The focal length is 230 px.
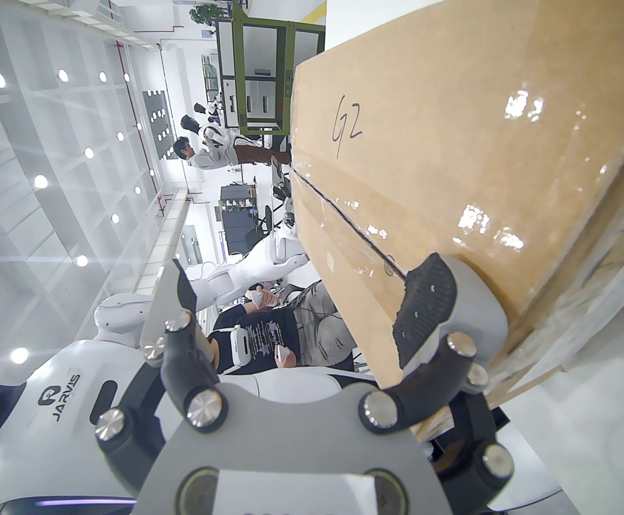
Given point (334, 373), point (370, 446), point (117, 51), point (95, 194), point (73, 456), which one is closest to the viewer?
point (370, 446)

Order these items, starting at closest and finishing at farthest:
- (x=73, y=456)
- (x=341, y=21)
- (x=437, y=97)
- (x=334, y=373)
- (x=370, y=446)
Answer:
(x=370, y=446) < (x=437, y=97) < (x=73, y=456) < (x=341, y=21) < (x=334, y=373)

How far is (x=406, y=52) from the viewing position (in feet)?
0.326

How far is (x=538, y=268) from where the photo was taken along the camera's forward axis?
0.211ft

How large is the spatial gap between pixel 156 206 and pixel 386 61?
7.190 m

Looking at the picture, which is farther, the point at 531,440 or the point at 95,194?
the point at 95,194

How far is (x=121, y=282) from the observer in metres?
4.778

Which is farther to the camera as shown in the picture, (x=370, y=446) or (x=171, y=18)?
(x=171, y=18)

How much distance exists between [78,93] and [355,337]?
6.699 metres

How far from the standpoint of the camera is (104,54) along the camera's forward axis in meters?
4.732

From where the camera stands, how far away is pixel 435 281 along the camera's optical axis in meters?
0.080

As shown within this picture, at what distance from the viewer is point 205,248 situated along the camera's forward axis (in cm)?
614.7

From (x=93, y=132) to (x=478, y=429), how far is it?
6669 mm

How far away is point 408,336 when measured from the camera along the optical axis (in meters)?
0.082

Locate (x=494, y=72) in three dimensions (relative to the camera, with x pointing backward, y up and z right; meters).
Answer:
(-0.064, 0.055, 0.059)

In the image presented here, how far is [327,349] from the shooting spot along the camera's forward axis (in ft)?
3.360

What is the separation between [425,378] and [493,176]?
0.067 meters

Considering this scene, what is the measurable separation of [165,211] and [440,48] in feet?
23.357

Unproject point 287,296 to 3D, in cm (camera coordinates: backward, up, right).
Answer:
(-130.1, -25.7, -9.1)

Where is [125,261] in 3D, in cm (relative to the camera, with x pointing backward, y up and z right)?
(-495.5, -23.5, -387.5)

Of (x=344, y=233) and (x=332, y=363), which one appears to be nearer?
(x=344, y=233)

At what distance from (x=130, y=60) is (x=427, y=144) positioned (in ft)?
26.915

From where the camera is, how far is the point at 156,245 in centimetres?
571.8
